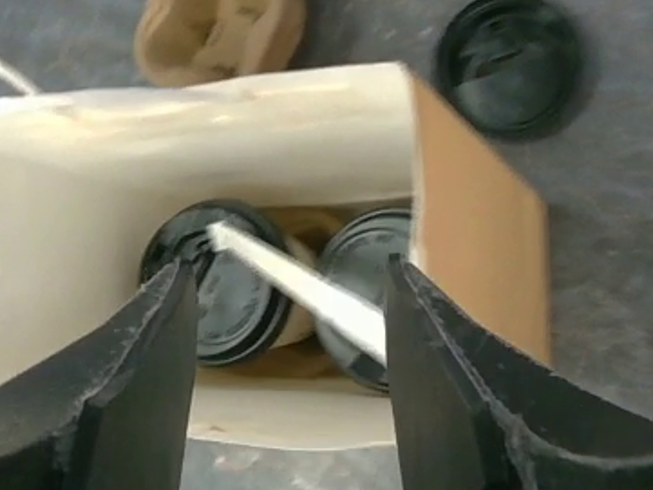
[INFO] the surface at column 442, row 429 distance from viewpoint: 0.090 m
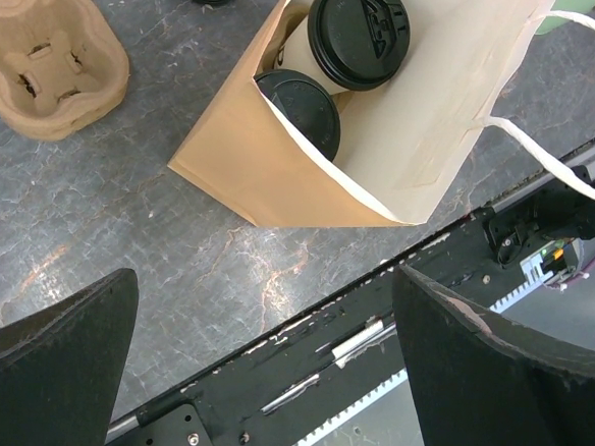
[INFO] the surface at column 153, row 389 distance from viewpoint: 0.415 m
